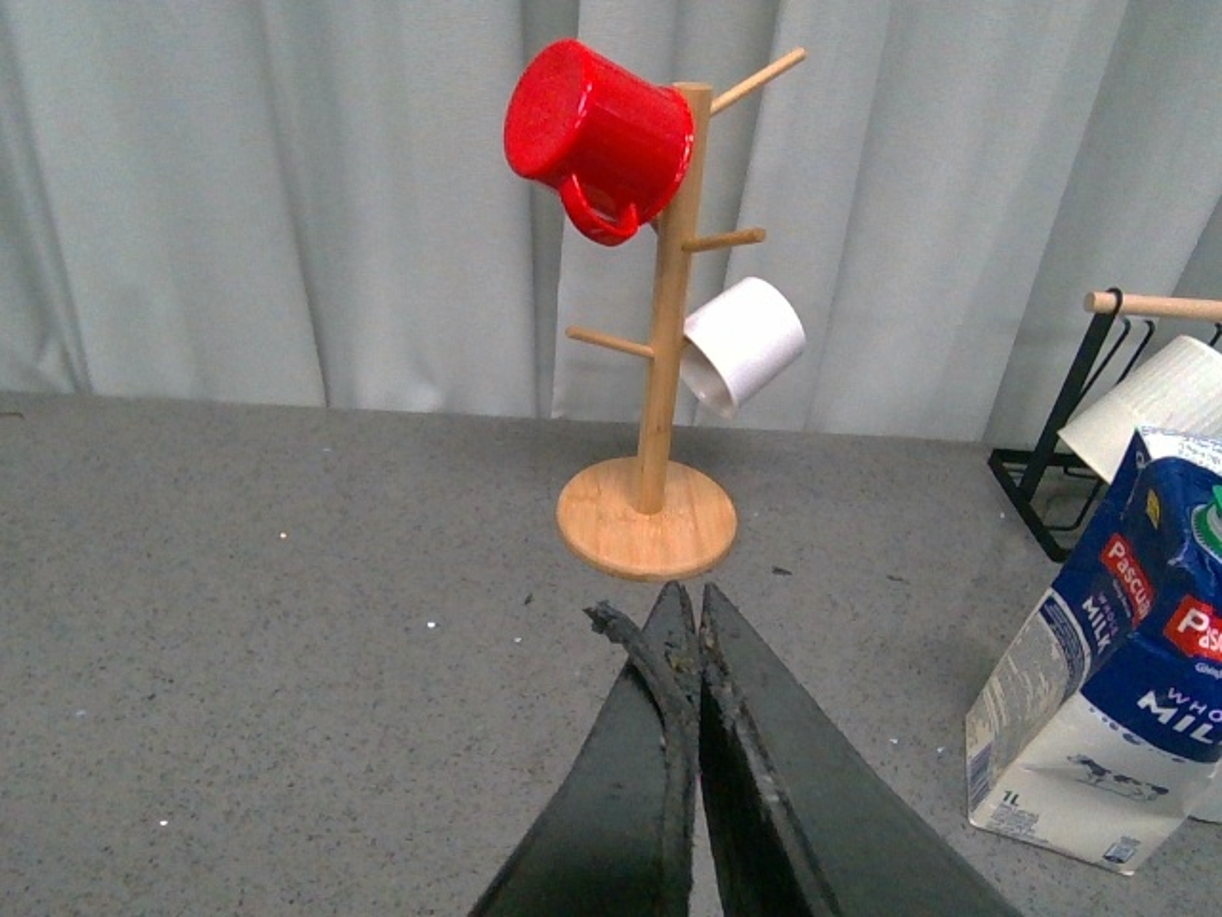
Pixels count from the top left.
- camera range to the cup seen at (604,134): 351 mm.
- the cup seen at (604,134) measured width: 93 mm.
